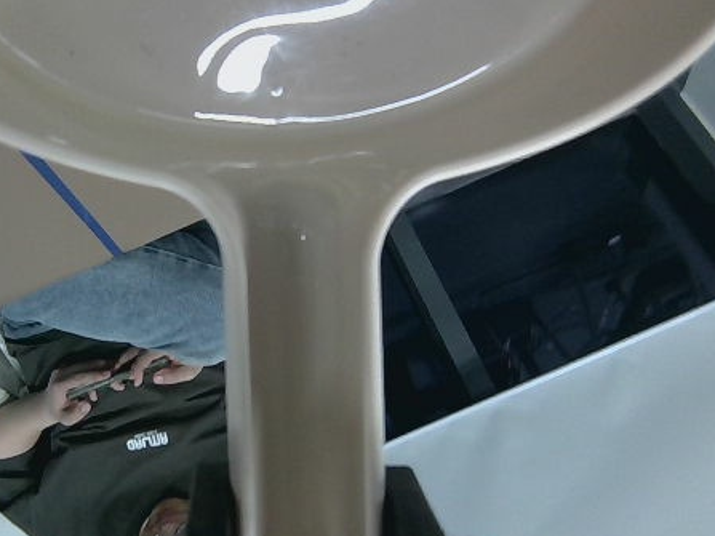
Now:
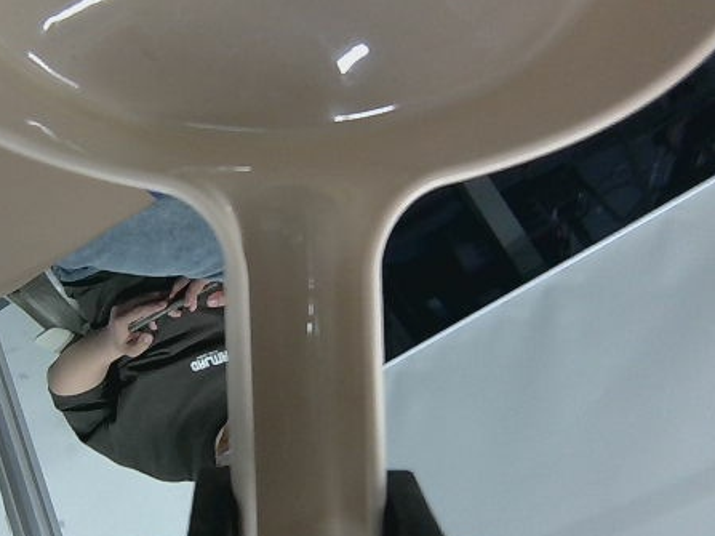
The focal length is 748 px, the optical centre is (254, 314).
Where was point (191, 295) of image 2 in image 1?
[137, 368]
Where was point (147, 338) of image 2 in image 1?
[85, 407]
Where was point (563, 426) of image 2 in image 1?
out of view
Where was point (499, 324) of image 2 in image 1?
[445, 442]
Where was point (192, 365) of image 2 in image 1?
[128, 444]
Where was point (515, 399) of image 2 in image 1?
[454, 521]
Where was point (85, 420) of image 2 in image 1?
[6, 487]
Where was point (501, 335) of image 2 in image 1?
[446, 454]
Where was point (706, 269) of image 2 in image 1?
[650, 412]
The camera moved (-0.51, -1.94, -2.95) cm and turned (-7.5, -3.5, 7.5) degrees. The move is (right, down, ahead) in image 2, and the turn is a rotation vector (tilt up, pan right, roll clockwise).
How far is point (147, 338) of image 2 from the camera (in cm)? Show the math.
Match in image 1: (85, 407)
Lens distortion: small
Corrected for the turn = (85, 407) rotated by (7.5, 3.5, -7.5) degrees = (141, 326)
Disparity in y = 326 − 338 = -12 px
Pixels from centre = 326 − 314 = 12 px
Depth = (focal length × move down − pixels from centre × move ahead) ÷ disparity = (748 × (-1.94) − 12 × (-2.95)) ÷ (-12) = (-1451.12 − (-35.4)) ÷ (-12) = -1415.72 ÷ (-12) = 118.0 cm
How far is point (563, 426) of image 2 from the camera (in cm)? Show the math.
Match in image 1: out of view, so can't triangulate
Depth by eye ≈ 163.9 cm
